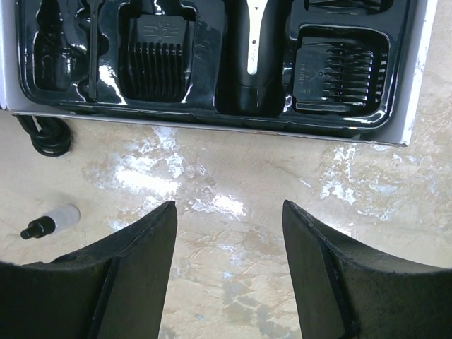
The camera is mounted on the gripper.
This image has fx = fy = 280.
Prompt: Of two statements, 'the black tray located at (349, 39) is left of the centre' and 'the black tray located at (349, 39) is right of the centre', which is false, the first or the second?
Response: the first

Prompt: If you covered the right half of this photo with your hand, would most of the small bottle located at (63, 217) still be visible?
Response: yes

